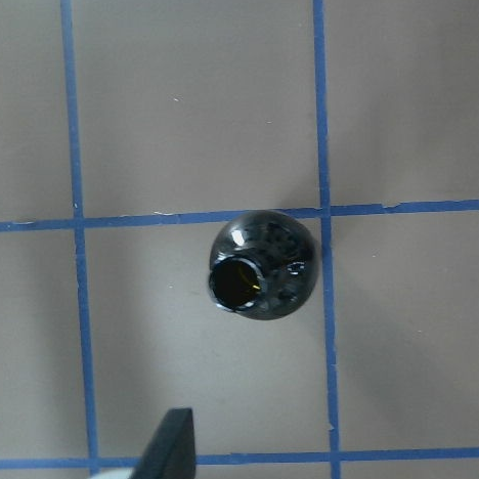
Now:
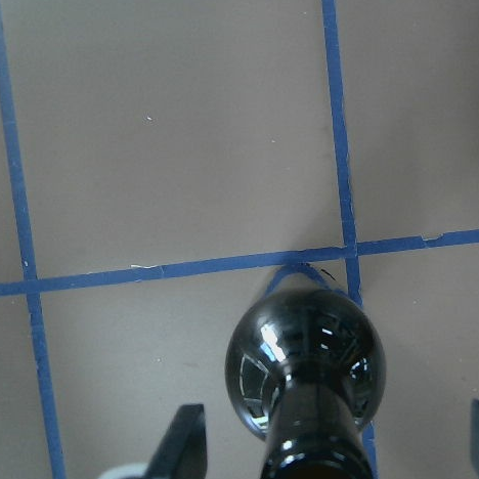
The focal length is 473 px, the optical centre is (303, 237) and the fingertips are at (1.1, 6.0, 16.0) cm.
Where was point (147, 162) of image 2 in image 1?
[172, 133]
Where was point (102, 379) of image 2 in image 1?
[127, 299]
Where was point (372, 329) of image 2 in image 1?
[315, 250]
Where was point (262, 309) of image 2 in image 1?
[235, 221]
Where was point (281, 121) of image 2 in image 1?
[276, 107]
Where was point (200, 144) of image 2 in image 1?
[213, 122]
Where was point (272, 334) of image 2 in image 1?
[239, 234]
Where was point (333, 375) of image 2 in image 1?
[274, 260]
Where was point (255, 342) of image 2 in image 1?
[228, 242]
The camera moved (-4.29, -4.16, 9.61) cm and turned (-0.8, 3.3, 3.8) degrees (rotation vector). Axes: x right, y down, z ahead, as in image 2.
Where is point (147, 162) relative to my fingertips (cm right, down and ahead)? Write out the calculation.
Match in image 1: (172, 133)
Lens distortion: small
With the camera's turn undone = (172, 133) rotated by (0.8, -3.3, -3.8) degrees = (135, 134)
Parallax in y = 134 - 162 = -28 px
Pixels from centre = 134 - 237 = -103 px
Depth = (focal length · move down - pixels from centre · move ahead) / parallax = (473 · (-4.16) - (-103) · 9.61) / (-28) = (-1967.68 - (-989.83)) / (-28) = -977.85 / (-28) = 34.9 cm
Right of the camera = (x - centre x) · depth / focal length = (147 - 303) · 34.9 / 473 = -11.5 cm
Down from the camera = (y - centre y) · depth / focal length = (162 - 237) · 34.9 / 473 = -5.5 cm
Offset = (right, down, depth) - fingertips = (-11.5, -5.5, 34.9) - (1.1, 6.0, 16.0) = (-12.6, -11.5, 18.9) cm
Between the fingers? no
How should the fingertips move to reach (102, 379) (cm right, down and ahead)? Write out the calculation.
Match in image 1: (127, 299)
Lens distortion: small
With the camera's turn undone = (127, 299) rotated by (0.8, -3.3, -3.8) degrees = (100, 306)
Parallax in y = 306 - 379 = -73 px
Pixels from centre = 306 - 237 = 69 px
Depth = (focal length · move down - pixels from centre · move ahead) / parallax = (473 · (-4.16) - 69 · 9.61) / (-73) = (-1967.68 - 663.09) / (-73) = -2630.77 / (-73) = 36.0 cm
Right of the camera = (x - centre x) · depth / focal length = (102 - 303) · 36.0 / 473 = -15.3 cm
Down from the camera = (y - centre y) · depth / focal length = (379 - 237) · 36.0 / 473 = 10.8 cm
Offset = (right, down, depth) - fingertips = (-15.3, 10.8, 36.0) - (1.1, 6.0, 16.0) = (-16.4, 4.8, 20.0) cm
Between the fingers? no
